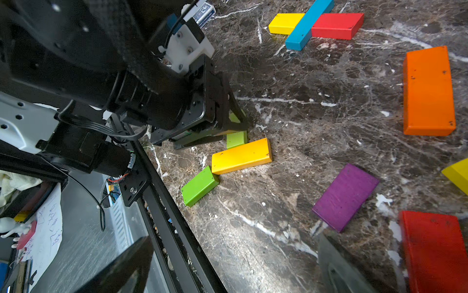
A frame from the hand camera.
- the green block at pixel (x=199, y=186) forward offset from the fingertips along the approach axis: 13.7 centimetres
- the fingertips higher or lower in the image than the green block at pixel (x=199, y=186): Lower
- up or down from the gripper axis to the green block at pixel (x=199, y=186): Down
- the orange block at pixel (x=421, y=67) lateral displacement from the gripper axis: Right: 19.2 centimetres
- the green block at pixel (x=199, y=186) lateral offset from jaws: Left: 5.1 centimetres
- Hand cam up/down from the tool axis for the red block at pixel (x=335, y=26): Up
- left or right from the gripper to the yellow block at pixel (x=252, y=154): Right
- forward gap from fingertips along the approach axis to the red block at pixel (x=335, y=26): 22.7 centimetres
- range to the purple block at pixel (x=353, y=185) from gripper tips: 13.3 centimetres
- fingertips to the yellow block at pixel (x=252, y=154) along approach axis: 13.7 centimetres
